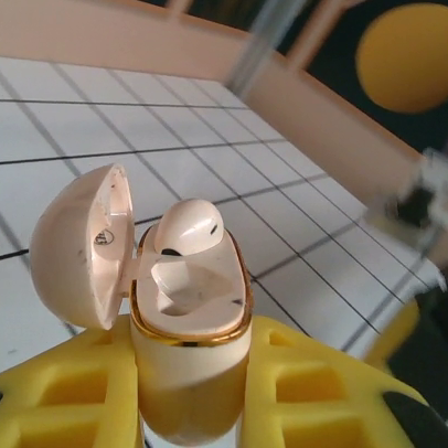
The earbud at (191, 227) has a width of 1.5 cm.
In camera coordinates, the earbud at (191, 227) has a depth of 9.5 cm.
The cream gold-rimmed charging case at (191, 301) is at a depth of 8.2 cm.
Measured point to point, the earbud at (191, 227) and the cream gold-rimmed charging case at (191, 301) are 1.8 cm apart.
